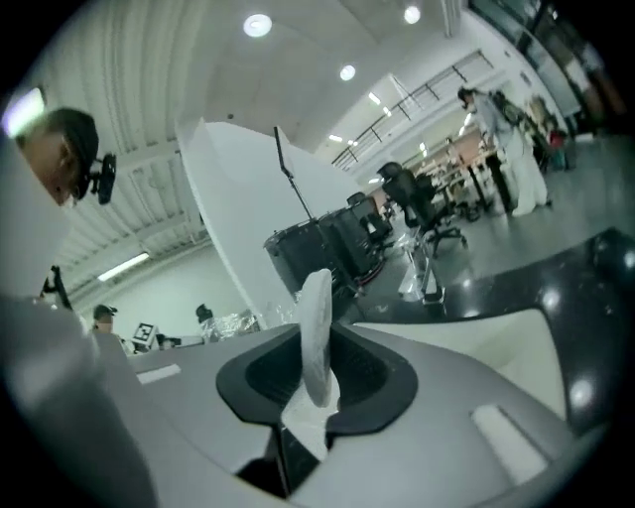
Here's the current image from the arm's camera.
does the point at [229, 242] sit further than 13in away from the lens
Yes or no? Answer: yes
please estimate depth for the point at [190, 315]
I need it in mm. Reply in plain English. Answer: The z-distance from the camera to the point at [190, 315] is 2904mm.
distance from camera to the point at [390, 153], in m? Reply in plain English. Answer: The point at [390, 153] is at a depth of 4.486m.
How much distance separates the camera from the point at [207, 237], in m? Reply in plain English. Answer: The point at [207, 237] lies at roughly 3.338m from the camera.
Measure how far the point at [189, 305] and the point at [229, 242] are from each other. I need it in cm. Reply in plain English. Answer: The point at [189, 305] and the point at [229, 242] sit about 382.7cm from each other.
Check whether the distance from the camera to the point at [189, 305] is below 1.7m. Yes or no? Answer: no
